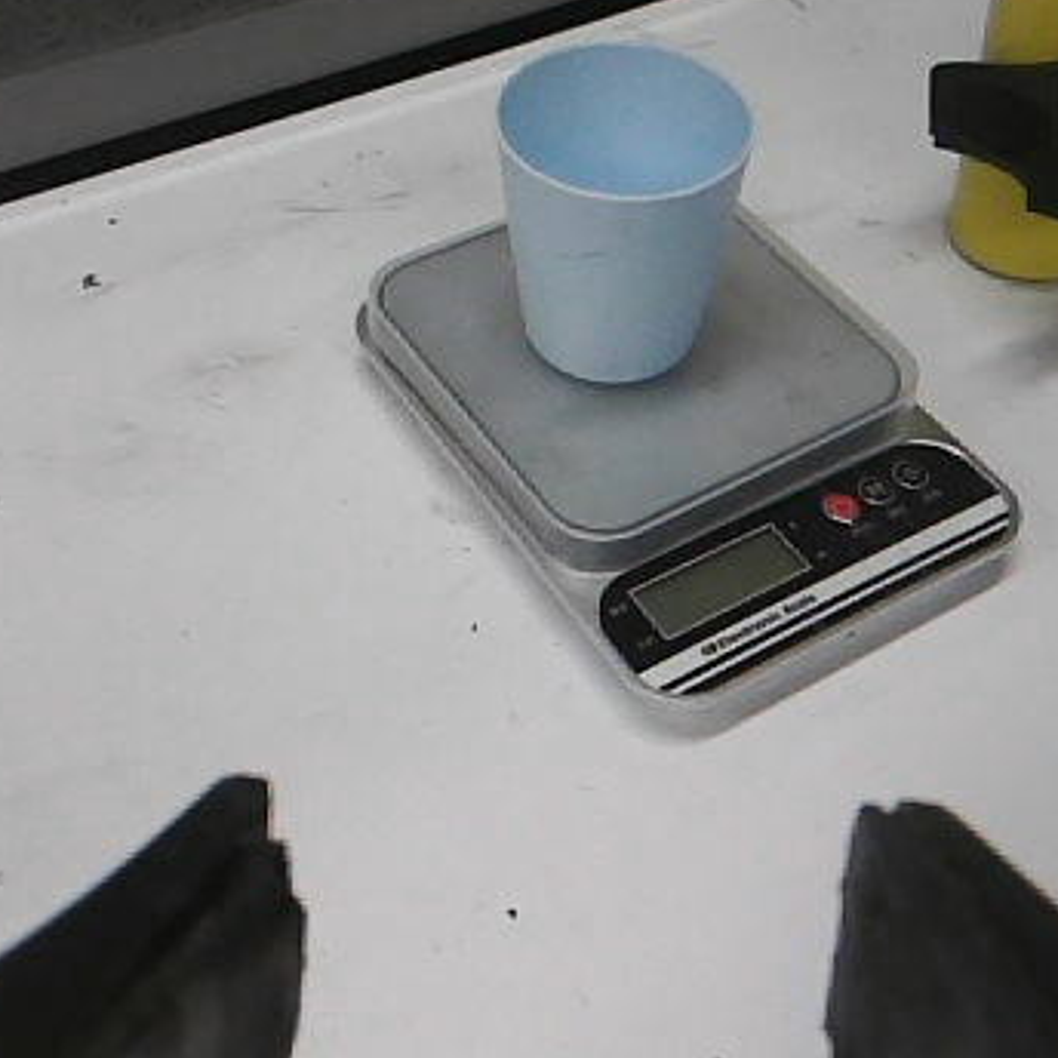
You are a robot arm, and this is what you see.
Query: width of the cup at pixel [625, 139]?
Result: About 6.3 cm.
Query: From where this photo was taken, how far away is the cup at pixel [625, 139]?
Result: About 46.7 cm.
